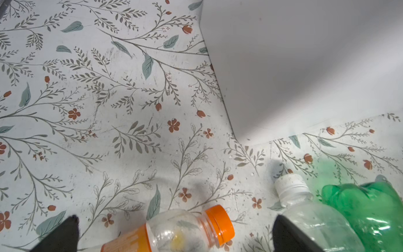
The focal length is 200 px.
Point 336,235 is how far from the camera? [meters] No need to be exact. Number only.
0.19

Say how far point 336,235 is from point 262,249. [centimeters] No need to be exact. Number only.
7

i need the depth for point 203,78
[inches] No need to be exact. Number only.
11

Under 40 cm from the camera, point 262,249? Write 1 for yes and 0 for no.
1

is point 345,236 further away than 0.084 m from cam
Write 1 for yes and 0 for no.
1

